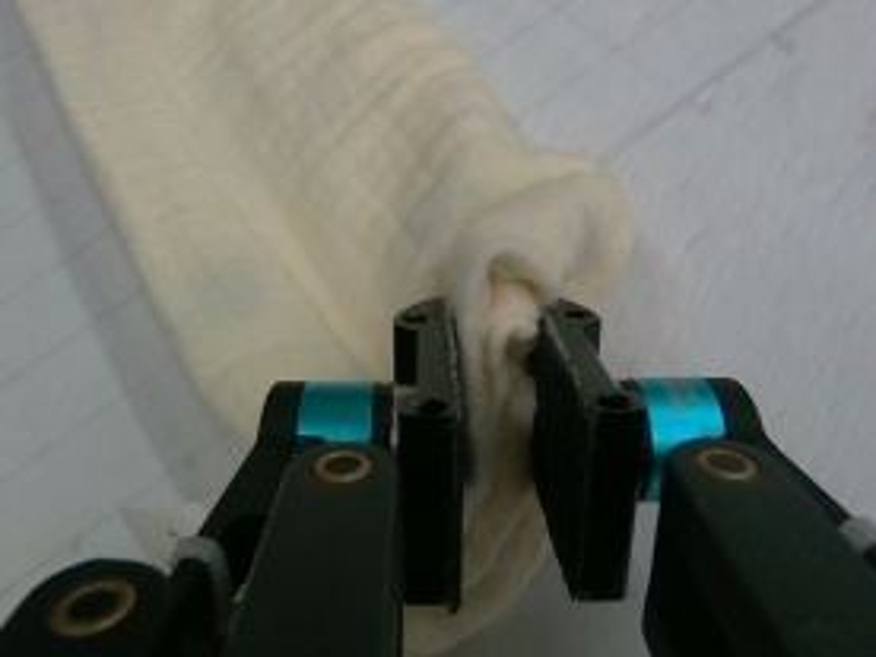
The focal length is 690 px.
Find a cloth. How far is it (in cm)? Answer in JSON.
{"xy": [328, 182], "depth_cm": 13.4}
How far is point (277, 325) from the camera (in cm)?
11.7
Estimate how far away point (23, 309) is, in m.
0.146
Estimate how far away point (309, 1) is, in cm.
16.4
